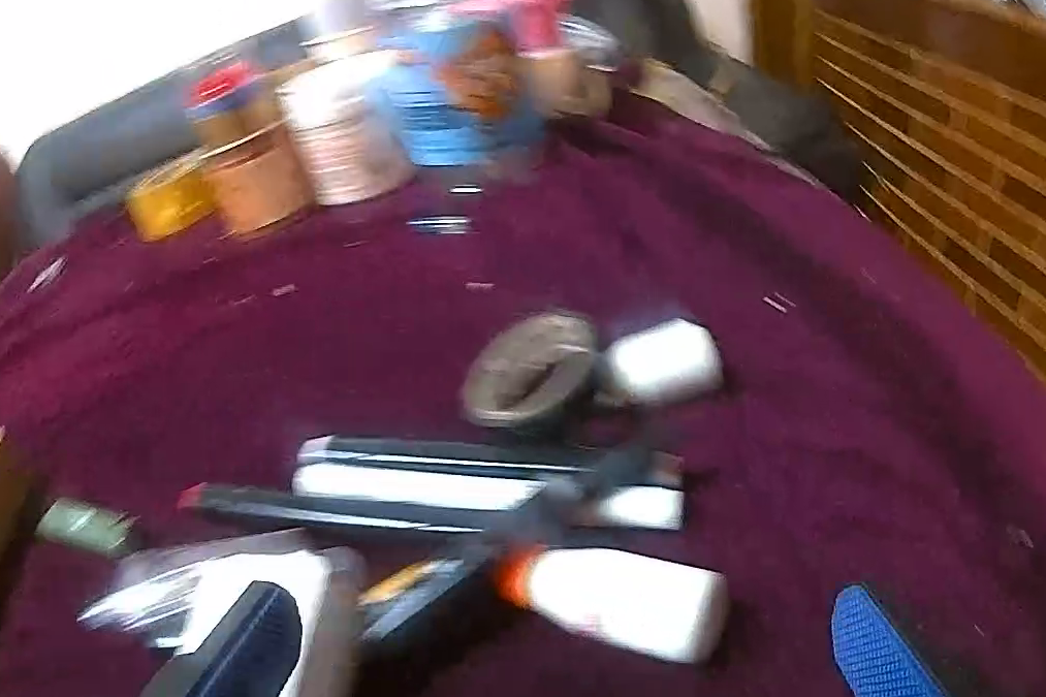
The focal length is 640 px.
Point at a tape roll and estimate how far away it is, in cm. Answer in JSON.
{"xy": [168, 199], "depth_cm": 49.8}
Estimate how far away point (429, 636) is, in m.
0.173
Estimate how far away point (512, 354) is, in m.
0.257
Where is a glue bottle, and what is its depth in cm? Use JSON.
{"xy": [667, 609], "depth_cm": 15.8}
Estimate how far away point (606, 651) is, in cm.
17.8
